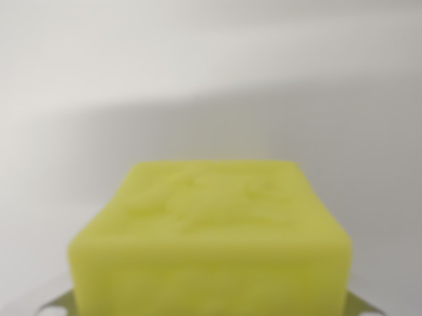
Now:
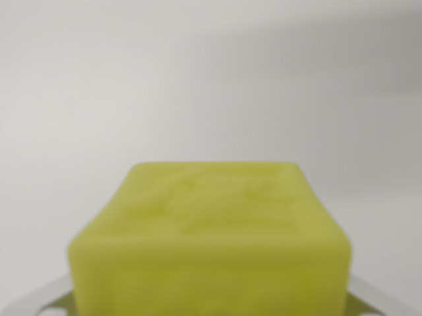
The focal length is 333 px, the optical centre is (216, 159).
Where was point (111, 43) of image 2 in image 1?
out of view
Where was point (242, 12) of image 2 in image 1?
out of view
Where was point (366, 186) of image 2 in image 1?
out of view
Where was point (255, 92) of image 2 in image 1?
[313, 141]
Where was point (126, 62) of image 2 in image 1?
out of view
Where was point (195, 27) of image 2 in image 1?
out of view
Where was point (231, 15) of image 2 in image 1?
out of view
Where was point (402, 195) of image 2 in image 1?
out of view
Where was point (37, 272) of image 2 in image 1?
out of view
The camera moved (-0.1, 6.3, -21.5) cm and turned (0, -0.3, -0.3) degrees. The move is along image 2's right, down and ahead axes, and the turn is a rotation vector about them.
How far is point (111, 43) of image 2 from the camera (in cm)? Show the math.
Same point in image 1: out of view, so can't triangulate
Estimated depth ≈ 33.6 cm
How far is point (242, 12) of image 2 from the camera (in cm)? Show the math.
Same point in image 1: out of view, so can't triangulate
Estimated depth ≈ 32.5 cm
